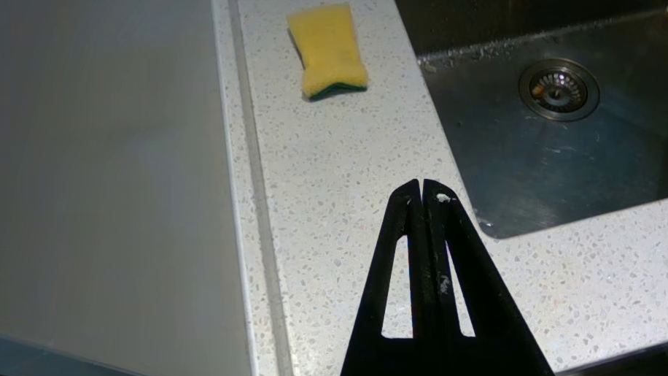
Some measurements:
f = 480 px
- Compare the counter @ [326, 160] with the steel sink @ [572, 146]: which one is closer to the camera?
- The counter
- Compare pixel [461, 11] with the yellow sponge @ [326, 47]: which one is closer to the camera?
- The yellow sponge @ [326, 47]
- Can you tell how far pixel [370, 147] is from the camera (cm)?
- 38.7 centimetres
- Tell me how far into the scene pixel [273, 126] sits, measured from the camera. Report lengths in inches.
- 16.1 inches
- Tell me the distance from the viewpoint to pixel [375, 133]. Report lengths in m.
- 0.394 metres
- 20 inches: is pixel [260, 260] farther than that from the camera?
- No
